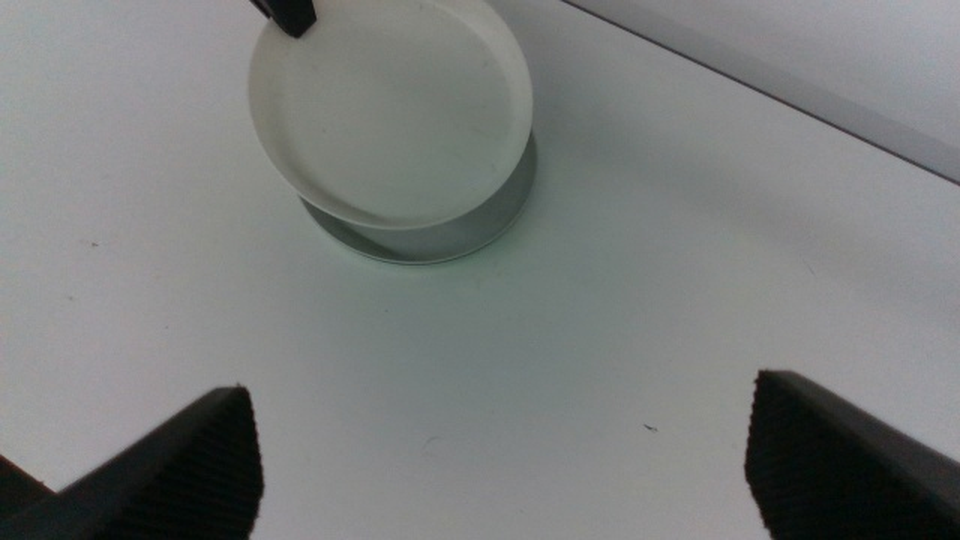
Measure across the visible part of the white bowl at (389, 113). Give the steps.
True size ≈ 17.9 cm
Edges: (252, 116), (530, 116)
Apparent size = 530 − 252 = 278 px
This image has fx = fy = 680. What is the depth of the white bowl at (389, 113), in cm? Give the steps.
Depth = focal length × true size ÷ apparent size = 680 × 17.9 ÷ 278 = 43.8 cm
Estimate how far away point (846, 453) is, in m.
0.09
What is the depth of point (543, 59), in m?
0.57
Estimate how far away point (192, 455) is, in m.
0.10
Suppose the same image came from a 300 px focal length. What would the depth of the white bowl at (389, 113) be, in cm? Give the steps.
Depth = focal length × true size ÷ apparent size = 300 × 17.9 ÷ 278 = 19.3 cm
